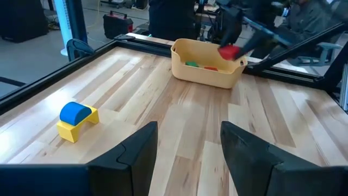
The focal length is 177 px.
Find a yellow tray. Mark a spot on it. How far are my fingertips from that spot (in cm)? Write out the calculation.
Where the fingertips would meet: at (191, 130), depth ≈ 11.0 cm
Yellow tray: at (206, 64), depth ≈ 57.3 cm
Ahead = object depth - fingertip depth = 57.3 - 11.0 = 46.3 cm
Right of the fingertips ≈ 9.3 cm
Down from the fingertips ≈ -13.3 cm
Straight-line distance = sqrt(ahead^2 + right^2 + down^2) = sqrt(46.3^2 + 9.3^2 + (-13.3)^2) = 49.1 cm
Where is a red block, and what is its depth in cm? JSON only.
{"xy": [229, 51], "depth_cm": 35.5}
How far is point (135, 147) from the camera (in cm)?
7.0
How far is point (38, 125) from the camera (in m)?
0.30
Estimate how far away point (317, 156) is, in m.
0.32
